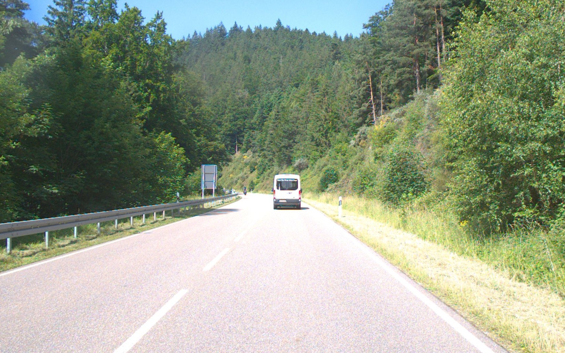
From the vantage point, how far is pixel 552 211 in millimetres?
12578

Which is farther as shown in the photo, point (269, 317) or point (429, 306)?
point (429, 306)

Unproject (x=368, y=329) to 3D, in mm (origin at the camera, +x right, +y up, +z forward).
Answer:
(954, -1624, 6367)

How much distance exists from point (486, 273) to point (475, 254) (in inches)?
91.4

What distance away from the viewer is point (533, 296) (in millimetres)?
8140

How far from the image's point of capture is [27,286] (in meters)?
9.13

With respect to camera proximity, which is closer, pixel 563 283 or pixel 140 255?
pixel 563 283

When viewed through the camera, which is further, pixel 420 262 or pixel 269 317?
pixel 420 262

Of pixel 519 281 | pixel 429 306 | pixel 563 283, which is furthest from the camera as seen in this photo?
pixel 519 281

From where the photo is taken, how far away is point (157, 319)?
264 inches

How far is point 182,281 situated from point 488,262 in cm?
647

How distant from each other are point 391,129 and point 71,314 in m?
55.5

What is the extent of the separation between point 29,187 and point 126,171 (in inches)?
175

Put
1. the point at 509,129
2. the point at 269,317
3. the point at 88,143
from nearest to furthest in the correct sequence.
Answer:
the point at 269,317
the point at 509,129
the point at 88,143

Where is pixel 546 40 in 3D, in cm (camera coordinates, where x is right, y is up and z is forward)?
(626, 308, 1348)

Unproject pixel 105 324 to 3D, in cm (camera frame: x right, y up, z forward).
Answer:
(-200, -159, 656)

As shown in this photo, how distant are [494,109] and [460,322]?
26.5 feet

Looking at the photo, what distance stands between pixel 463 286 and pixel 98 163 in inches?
910

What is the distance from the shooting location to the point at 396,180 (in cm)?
3088

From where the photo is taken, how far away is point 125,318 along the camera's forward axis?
6915 mm

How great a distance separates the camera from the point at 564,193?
13.3m

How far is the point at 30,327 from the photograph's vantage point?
21.2 feet

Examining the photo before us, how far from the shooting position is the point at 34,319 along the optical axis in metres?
6.88
